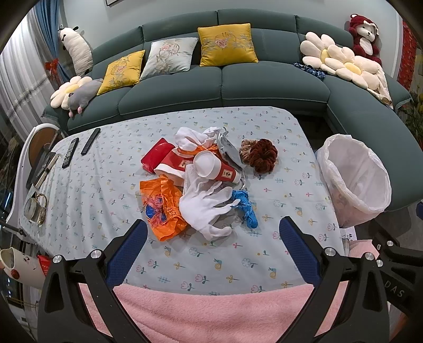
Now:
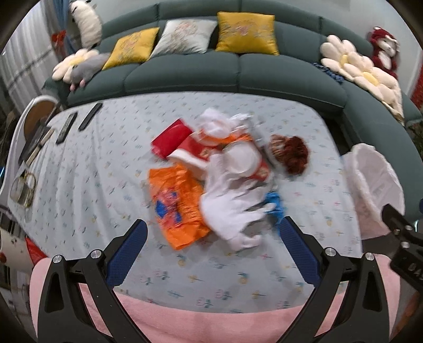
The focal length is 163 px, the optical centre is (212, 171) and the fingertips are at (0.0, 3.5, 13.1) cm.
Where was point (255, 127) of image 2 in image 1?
[219, 138]
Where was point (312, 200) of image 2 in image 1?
[282, 194]
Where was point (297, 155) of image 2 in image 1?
[264, 155]
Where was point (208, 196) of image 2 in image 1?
[185, 198]
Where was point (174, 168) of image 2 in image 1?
[159, 178]
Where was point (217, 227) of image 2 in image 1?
[191, 221]
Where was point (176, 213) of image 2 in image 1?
[162, 213]
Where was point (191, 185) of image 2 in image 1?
[173, 191]
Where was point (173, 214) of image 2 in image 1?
[160, 215]
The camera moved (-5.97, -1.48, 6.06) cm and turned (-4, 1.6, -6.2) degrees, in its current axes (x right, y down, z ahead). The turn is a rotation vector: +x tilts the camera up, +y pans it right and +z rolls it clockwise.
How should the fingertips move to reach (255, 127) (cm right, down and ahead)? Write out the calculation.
Same point in image 1: (219, 138)
Lens distortion: small
Without the rotation = (219, 138) rotated by (4, -1.6, 6.2) degrees = (219, 127)
Shift in x = 219 - 255 = -36 px
Pixels from centre = 219 - 212 = 7 px
Depth = (focal length × move right - pixels from centre × move ahead) / shift = (163 × (-5.97) - 7 × 6.06) / (-36) = (-973.11 - 42.42) / (-36) = -1015.53 / (-36) = 28.2 cm
Right of the camera ≈ 7.9 cm
Down from the camera ≈ -7.9 cm
From the fingertips = (right, down, depth) - fingertips = (7.9, -7.9, 28.2) - (0.0, 3.5, 13.1) = (7.9, -11.4, 15.1) cm
If I closed now, would that point be between the fingertips? no
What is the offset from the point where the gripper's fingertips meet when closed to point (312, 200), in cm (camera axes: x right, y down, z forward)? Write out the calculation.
Same point in image 1: (282, 194)
Lens distortion: too large to triangulate
Depth ≈ 26.6 cm
Right of the camera ≈ 19.3 cm
Down from the camera ≈ 5.6 cm
From the fingertips = (right, down, depth) - fingertips = (19.3, 5.6, 26.6) - (0.0, 3.5, 13.1) = (19.3, 2.1, 13.5) cm
If I closed now, would that point be between the fingertips? no
